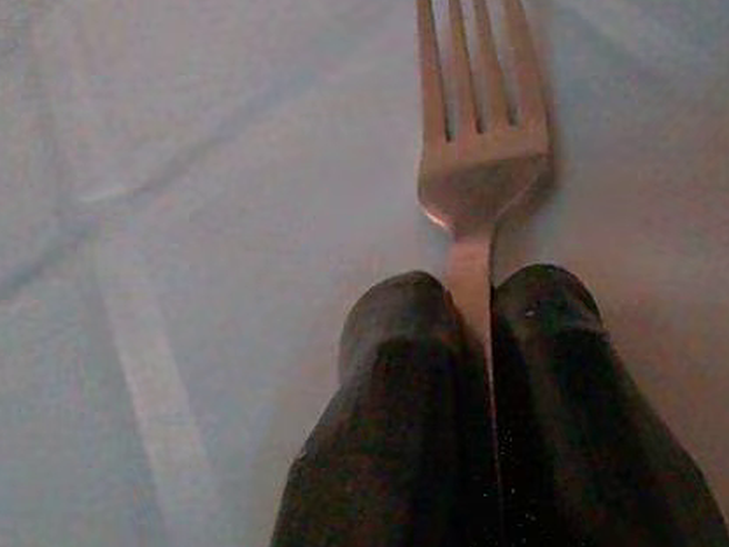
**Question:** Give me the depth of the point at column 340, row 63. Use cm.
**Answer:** 15.3

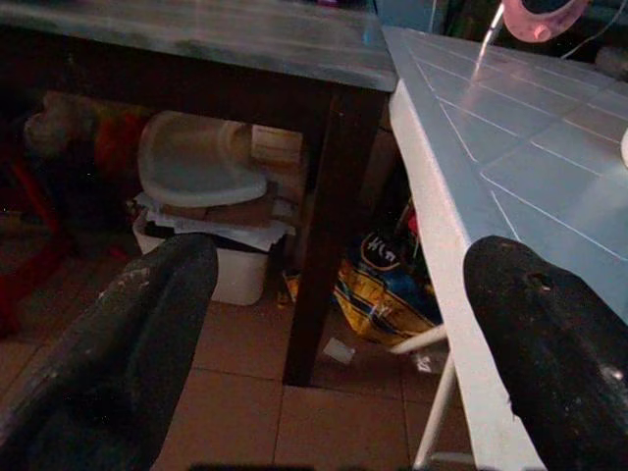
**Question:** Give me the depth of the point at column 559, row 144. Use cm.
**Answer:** 34.4

